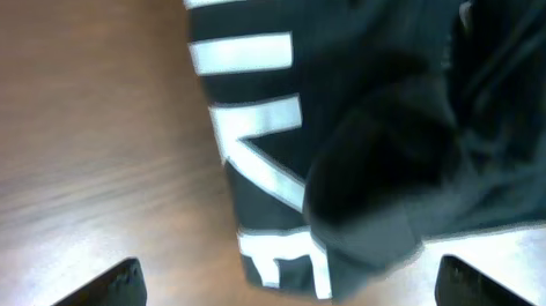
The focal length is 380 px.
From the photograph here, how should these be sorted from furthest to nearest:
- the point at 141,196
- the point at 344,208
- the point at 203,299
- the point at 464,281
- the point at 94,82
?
the point at 203,299 > the point at 141,196 > the point at 94,82 > the point at 344,208 > the point at 464,281

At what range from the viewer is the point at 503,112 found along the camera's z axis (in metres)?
0.19

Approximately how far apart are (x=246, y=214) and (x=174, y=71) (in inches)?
3.60

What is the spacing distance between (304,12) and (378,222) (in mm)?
97

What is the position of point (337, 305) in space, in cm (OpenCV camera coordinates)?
(5.2, 12.2, 30.0)

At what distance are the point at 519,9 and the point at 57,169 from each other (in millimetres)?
275

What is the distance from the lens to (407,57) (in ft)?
0.58

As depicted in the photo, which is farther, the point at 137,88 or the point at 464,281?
the point at 137,88

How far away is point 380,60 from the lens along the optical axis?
6.89 inches

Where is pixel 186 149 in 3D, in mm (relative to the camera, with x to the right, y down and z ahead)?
(-53, -2, 236)

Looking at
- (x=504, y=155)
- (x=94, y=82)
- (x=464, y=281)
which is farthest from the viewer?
(x=94, y=82)

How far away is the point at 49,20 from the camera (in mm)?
201

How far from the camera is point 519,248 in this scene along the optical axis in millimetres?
285

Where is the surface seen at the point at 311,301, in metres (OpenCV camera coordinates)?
(0.031, 0.117, 0.296)

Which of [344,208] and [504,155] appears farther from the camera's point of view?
[504,155]

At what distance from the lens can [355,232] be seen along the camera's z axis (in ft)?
0.51

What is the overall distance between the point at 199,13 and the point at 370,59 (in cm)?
8.1

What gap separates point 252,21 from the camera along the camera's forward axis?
166 millimetres

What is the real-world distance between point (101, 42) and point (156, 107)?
0.149 ft

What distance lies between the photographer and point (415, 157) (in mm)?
162

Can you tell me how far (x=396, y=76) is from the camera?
0.580 ft

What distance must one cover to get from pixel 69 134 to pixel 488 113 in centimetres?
23.7

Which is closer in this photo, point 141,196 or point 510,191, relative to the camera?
point 510,191
